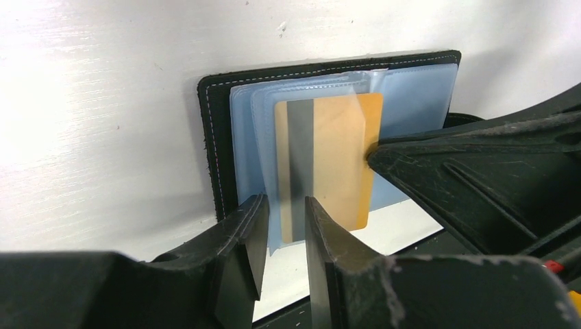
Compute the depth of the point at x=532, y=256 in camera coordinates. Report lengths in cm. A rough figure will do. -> 13 centimetres.
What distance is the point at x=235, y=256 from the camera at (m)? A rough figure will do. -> 0.08 metres.
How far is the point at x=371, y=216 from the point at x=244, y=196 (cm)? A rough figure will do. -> 12 centimetres.
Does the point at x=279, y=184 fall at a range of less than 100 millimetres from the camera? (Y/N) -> N.
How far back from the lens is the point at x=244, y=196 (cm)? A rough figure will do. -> 15 centimetres.
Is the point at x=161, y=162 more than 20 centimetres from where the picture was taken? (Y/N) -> N.
